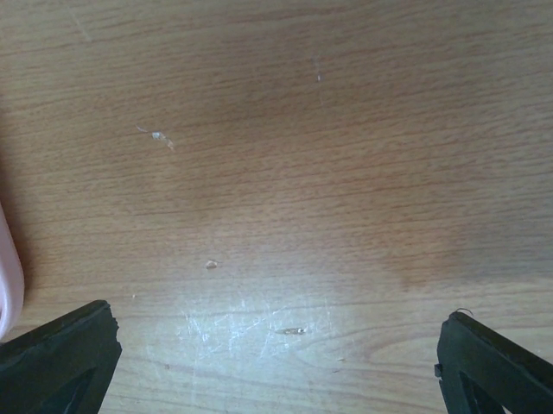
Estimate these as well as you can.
Operator: How far left or right should I steer the arm to line up with the pink tray near (x=12, y=285)? Measure in centimeters.
Robot: Best guess: 10.0 cm left.
Operator: how far forward must the claw go to be level with the pink tray near (x=12, y=285)
Measure in centimeters.
Robot: Close to 2.7 cm.
